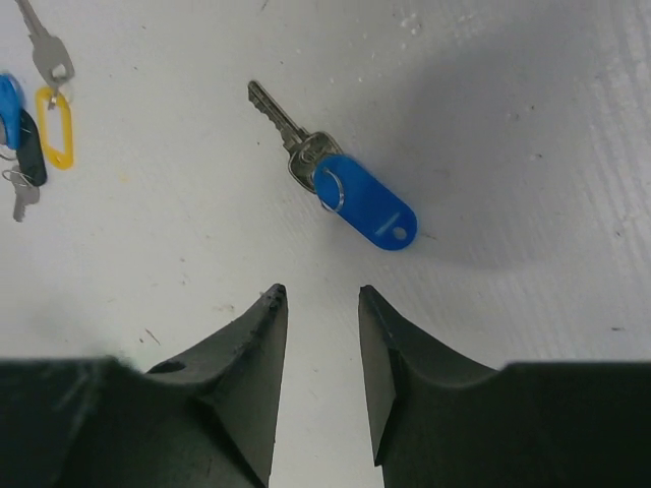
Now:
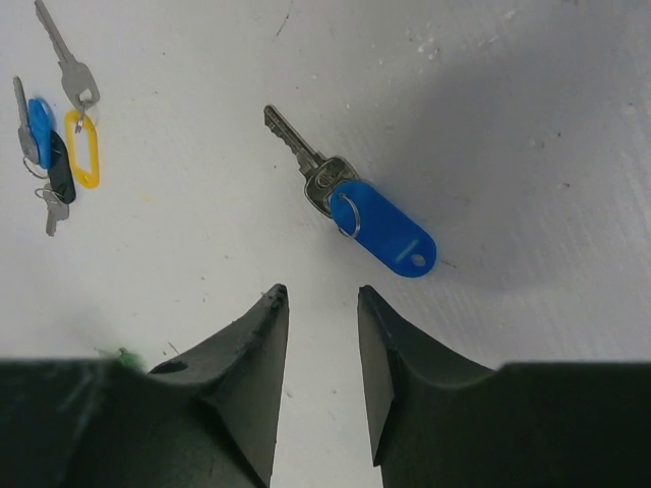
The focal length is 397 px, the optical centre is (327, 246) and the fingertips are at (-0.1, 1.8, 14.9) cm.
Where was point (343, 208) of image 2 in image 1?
[327, 183]
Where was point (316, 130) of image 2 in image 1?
[300, 105]
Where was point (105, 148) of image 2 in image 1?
[79, 127]
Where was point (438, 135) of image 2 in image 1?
[420, 110]
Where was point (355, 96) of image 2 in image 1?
[339, 70]
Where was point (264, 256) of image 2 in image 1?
[247, 235]
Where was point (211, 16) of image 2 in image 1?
out of view
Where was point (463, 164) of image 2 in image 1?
[443, 137]
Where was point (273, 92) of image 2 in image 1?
[257, 67]
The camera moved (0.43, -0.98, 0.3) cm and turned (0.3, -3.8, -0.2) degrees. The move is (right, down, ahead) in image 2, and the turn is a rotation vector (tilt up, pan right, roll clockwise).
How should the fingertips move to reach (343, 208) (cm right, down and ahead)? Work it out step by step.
Same point in image 1: (327, 183)
Lens distortion: small
Corrected for the turn = (327, 183) rotated by (-0.3, 3.8, 0.2) degrees = (354, 185)
Parallax in y = 185 - 208 = -23 px
Pixels from centre = 185 - 246 = -61 px
Depth = (focal length * move down - pixels from centre * move ahead) / parallax = (397 * (-0.98) - (-61) * 0.3) / (-23) = (-389.06 - (-18.3)) / (-23) = -370.76 / (-23) = 16.1 cm
Right of the camera = (x - centre x) * depth / focal length = (343 - 327) * 16.1 / 397 = 0.6 cm
Down from the camera = (y - centre y) * depth / focal length = (208 - 246) * 16.1 / 397 = -1.5 cm
Offset = (right, down, depth) - fingertips = (0.6, -1.5, 16.1) - (-0.1, 1.8, 14.9) = (0.7, -3.3, 1.2) cm
Is that point where the fingertips would close? no
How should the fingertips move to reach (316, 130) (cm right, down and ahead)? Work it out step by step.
Same point in image 1: (300, 105)
Lens distortion: small, but the parallax is too slight for a reliable depth
Depth by eye ~ 15.4 cm
Right of the camera = (x - centre x) * depth / focal length = (316 - 327) * 15.4 / 397 = -0.4 cm
Down from the camera = (y - centre y) * depth / focal length = (130 - 246) * 15.4 / 397 = -4.5 cm
Offset = (right, down, depth) - fingertips = (-0.4, -4.5, 15.4) - (-0.1, 1.8, 14.9) = (-0.3, -6.3, 0.5) cm
Is that point where the fingertips would close? no
